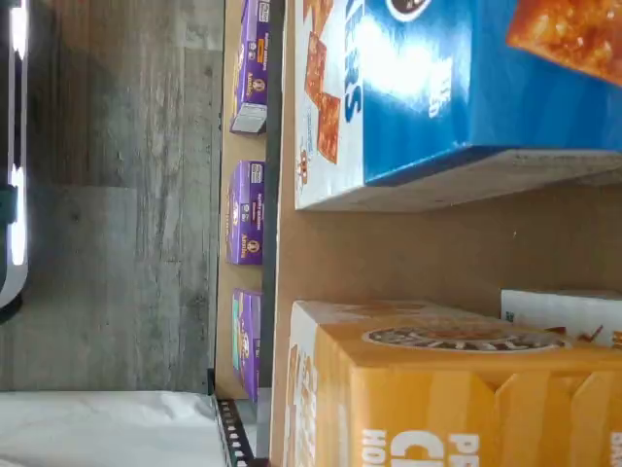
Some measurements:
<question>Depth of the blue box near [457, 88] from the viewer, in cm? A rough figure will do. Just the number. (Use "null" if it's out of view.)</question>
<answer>13</answer>
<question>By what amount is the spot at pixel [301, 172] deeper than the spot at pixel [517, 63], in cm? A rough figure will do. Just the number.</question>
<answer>19</answer>
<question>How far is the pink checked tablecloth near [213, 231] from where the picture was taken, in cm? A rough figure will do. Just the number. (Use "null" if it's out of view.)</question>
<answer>null</answer>
